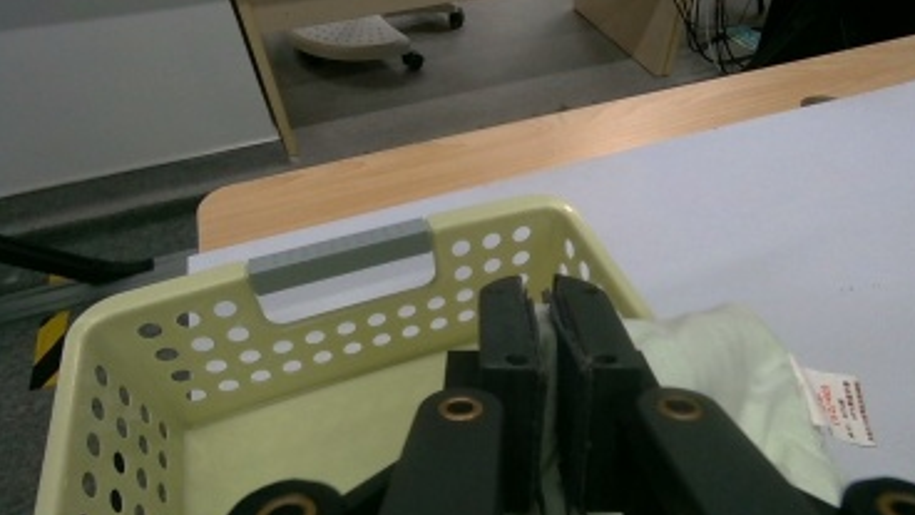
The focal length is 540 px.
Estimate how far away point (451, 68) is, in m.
1.71
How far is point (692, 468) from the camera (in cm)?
6.0
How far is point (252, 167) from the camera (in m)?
1.38
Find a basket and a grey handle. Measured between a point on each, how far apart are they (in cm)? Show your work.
Basket: at (130, 354), depth ≈ 22.2 cm
Grey handle: at (339, 257), depth ≈ 23.3 cm
Offset across the image ≈ 9.3 cm
Depth offset = 23.3 - 22.2 = 1.1 cm
Straight-line distance = √(offset across the image² + depth offset²) = √(9.3² + 1.1²) = 9.4 cm
